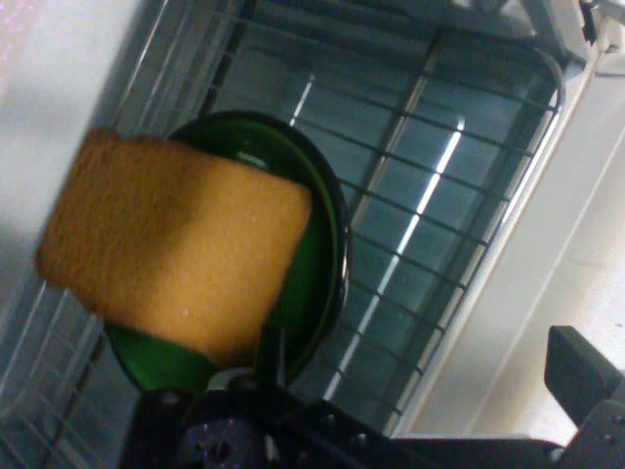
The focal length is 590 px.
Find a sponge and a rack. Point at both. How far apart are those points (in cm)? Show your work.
Sponge: at (171, 258), depth ≈ 30.7 cm
Rack: at (440, 195), depth ≈ 33.8 cm
Offset across the image ≈ 15.1 cm
Depth offset = 33.8 - 30.7 = 3.1 cm
Distance = √(offset across the image² + depth offset²) = √(15.1² + 3.1²) = 15.4 cm
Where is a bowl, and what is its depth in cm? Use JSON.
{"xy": [317, 258], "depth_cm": 30.9}
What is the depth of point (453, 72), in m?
0.345
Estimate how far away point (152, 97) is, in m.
0.435
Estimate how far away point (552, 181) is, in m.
0.299
